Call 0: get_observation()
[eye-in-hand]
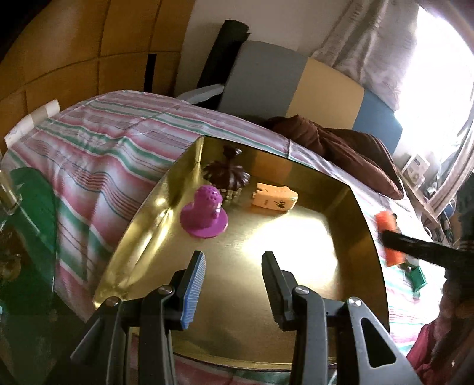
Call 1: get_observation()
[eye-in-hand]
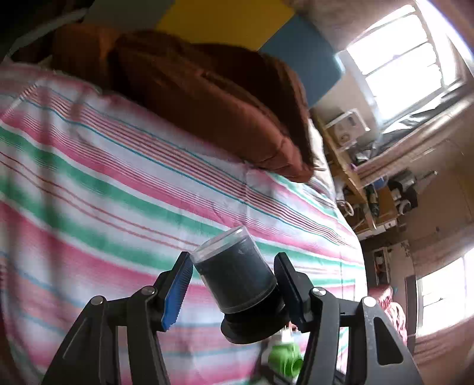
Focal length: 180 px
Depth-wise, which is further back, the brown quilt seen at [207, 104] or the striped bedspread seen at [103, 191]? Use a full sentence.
Seen from the camera, of the brown quilt seen at [207, 104] and the striped bedspread seen at [103, 191] the further one is the brown quilt.
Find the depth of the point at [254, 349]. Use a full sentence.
From the viewpoint of this photo, the point at [254, 349] is 158 millimeters away.
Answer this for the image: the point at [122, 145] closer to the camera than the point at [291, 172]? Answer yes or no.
yes
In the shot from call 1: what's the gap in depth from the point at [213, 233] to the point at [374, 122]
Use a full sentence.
The distance from the camera to the point at [374, 122] exceeds that to the point at [213, 233] by 820 millimeters.
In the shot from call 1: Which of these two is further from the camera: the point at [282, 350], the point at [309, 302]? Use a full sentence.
Of the point at [282, 350] and the point at [309, 302], the one farther from the camera is the point at [282, 350].
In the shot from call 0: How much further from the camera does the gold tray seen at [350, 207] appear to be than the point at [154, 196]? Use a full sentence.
Depth-wise, the gold tray seen at [350, 207] exceeds the point at [154, 196] by 93 millimeters.
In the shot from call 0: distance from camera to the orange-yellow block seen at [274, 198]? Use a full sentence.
In camera coordinates, the orange-yellow block seen at [274, 198] has a depth of 244 millimeters.
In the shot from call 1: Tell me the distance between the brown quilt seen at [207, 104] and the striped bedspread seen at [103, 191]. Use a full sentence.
The straight-line distance between the brown quilt seen at [207, 104] and the striped bedspread seen at [103, 191] is 152 millimeters.
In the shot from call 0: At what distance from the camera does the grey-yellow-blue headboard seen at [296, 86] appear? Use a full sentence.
The camera sees the grey-yellow-blue headboard seen at [296, 86] at a depth of 780 millimeters.
